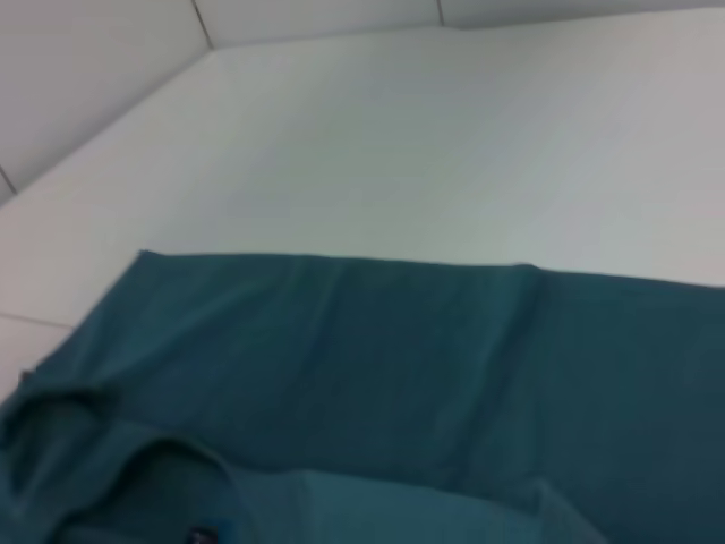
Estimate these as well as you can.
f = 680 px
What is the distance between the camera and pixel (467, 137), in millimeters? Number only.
685

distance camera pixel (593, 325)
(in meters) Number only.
0.425

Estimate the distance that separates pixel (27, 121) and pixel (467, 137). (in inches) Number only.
24.3

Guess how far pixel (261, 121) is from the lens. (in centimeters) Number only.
87.1

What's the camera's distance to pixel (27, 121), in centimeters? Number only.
93.8

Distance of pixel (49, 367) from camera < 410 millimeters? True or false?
false

